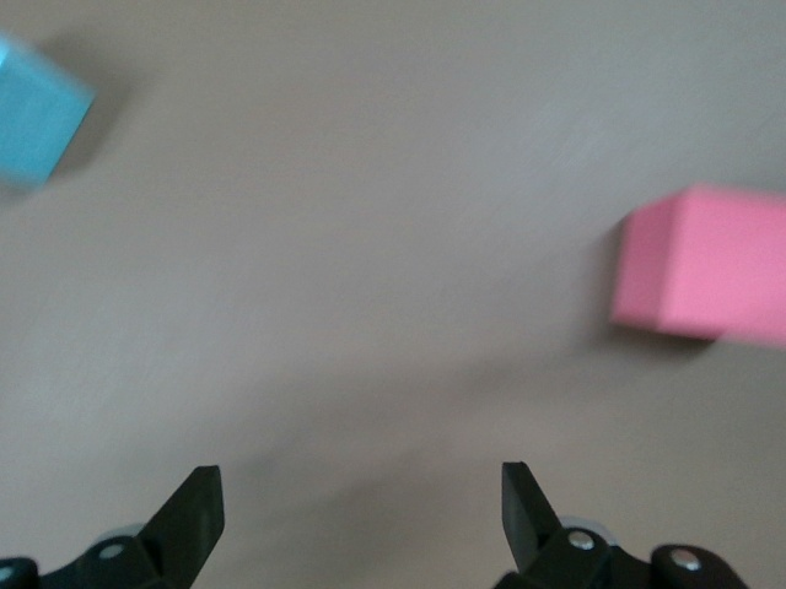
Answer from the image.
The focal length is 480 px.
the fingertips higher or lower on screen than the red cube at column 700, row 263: lower
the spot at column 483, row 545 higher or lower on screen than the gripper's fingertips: lower
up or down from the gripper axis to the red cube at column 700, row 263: up
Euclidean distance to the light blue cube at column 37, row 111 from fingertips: 0.268 meters
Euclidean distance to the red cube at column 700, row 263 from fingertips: 0.156 meters
